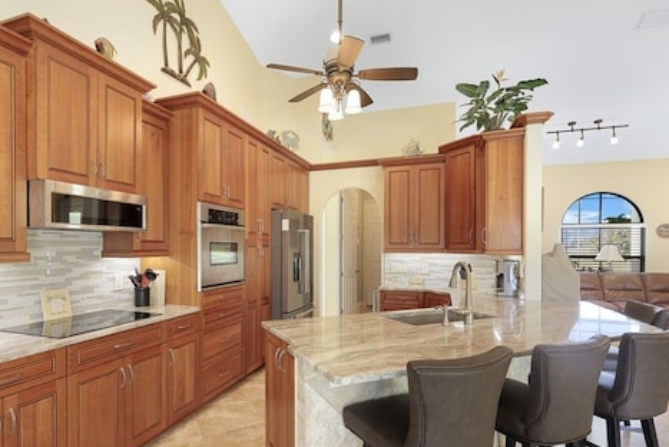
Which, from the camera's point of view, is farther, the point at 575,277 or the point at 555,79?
the point at 555,79

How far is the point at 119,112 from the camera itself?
2.55 metres

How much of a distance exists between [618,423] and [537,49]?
166 inches

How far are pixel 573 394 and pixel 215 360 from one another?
2.54m

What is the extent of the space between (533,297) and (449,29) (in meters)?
2.95

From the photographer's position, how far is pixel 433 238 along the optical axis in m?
4.99

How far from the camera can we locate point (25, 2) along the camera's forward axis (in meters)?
2.27

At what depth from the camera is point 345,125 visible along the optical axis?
6212mm

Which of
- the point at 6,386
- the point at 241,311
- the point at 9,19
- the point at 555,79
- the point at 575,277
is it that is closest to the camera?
the point at 6,386

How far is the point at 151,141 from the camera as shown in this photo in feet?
9.83

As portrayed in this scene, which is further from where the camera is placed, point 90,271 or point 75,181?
point 90,271

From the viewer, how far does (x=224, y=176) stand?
348 centimetres

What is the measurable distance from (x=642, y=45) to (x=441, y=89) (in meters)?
2.08

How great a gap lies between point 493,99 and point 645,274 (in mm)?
5313

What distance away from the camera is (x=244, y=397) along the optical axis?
3.40 m

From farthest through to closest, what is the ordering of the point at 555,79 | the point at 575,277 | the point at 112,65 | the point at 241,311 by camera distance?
1. the point at 555,79
2. the point at 575,277
3. the point at 241,311
4. the point at 112,65

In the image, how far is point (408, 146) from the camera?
17.9 feet

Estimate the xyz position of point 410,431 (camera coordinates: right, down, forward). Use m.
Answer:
(0.27, 0.75, 1.40)

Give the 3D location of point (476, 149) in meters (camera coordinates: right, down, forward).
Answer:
(1.45, -0.75, 4.39)

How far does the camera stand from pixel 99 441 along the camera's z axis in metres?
2.01

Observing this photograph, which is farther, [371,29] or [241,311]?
[371,29]

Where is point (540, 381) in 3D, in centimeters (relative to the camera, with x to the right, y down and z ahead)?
(83, 65, 166)

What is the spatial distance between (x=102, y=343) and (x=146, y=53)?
246 centimetres
